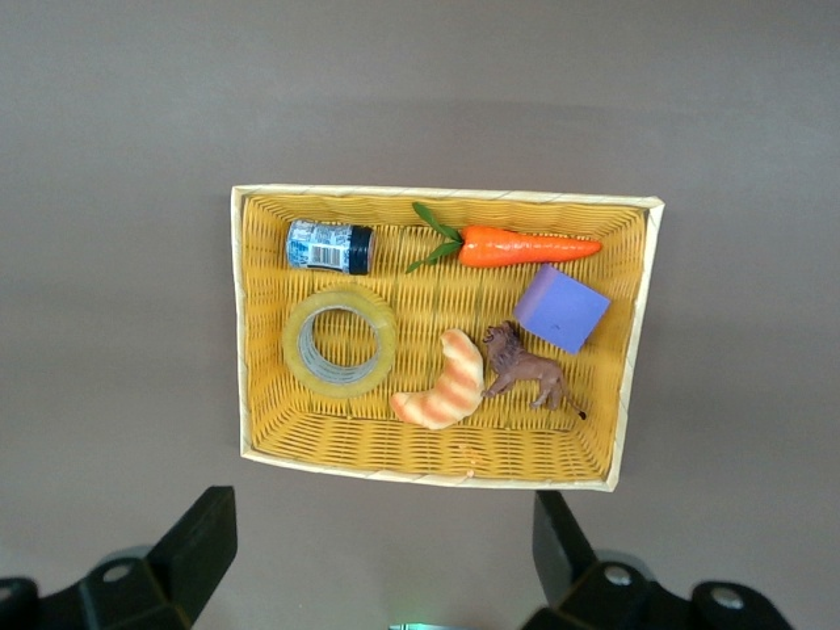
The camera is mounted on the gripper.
<question>aim check on the croissant, tolerance 3.6cm
Return a boolean.</question>
<answer>false</answer>
<question>Which way, and how far, should the hand shift sideways to be centered on the tape at (x=336, y=381)? (in cm)</question>
<answer>left: 7.4cm</answer>
<question>How far left/right must the TCP travel to sit in line with the yellow basket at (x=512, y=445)? (in cm)</question>
<answer>right: 11.0cm</answer>
<question>What's the lateral misalignment of the carrot at (x=482, y=246) relative to the jaws? (in cm)</question>
<answer>right: 7.0cm</answer>
